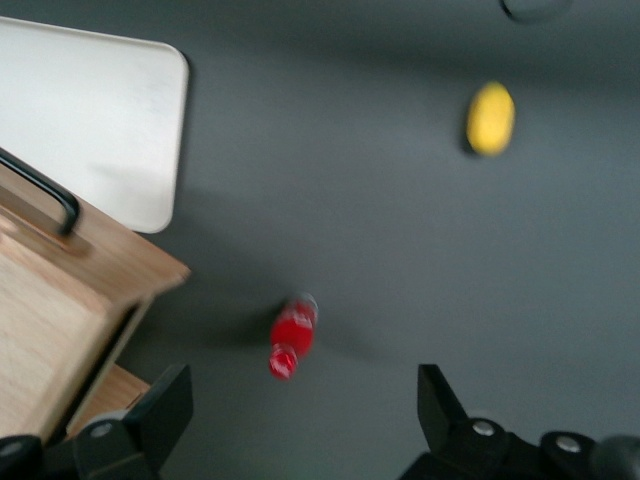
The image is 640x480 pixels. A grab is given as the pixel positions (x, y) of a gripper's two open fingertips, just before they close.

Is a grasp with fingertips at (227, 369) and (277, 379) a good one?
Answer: No

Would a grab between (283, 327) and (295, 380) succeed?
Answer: Yes

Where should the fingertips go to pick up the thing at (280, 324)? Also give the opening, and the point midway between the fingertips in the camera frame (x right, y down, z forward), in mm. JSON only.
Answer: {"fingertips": [[266, 331], [306, 374]], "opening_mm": 67, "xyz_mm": [-43, 128, 437]}

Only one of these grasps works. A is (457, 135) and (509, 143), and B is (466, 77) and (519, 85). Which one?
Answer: A

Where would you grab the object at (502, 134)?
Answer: [[461, 113], [512, 125]]

